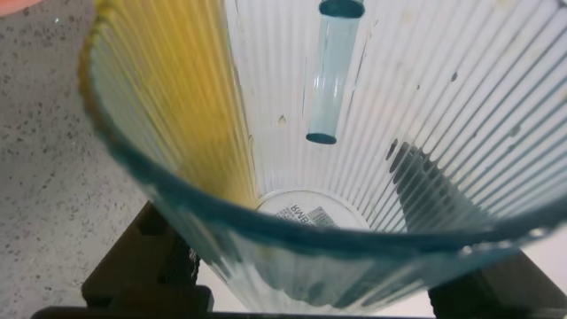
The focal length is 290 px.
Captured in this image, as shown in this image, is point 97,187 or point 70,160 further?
point 97,187

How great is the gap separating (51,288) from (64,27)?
0.623ft

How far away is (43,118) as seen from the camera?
0.583 feet

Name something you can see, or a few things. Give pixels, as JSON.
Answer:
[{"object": "cup", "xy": [373, 97]}]

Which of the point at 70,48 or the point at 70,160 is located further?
the point at 70,160

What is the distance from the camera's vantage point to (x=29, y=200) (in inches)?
7.20

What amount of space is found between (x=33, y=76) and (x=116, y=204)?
5.16 inches

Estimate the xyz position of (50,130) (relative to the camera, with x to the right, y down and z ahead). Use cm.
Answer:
(-14.9, -2.1, 18.4)

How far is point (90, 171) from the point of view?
0.735 feet

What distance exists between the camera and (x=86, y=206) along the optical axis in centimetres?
22.9

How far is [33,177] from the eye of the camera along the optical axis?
181 millimetres

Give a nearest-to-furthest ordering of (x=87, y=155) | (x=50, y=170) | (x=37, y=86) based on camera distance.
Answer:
(x=37, y=86), (x=50, y=170), (x=87, y=155)

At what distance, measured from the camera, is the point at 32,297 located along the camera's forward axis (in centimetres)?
20.4

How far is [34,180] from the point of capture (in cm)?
18.2

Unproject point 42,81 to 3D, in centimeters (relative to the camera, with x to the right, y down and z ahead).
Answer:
(-14.3, -4.9, 17.1)

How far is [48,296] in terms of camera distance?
21.7cm

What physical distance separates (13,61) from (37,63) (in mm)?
12

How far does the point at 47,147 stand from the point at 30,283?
0.099 meters
